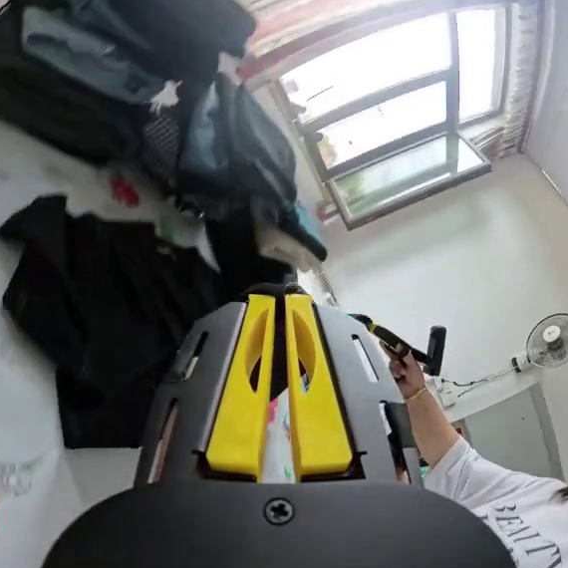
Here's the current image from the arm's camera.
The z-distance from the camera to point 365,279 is 2.54 m.
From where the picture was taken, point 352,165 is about 2.49 m away.
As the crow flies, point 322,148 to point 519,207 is 1.99 m.
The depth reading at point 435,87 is 1.87 m.
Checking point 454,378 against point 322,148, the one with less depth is point 454,378.
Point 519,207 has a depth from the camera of 2.07 m.
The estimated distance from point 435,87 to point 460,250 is 1.47 m.
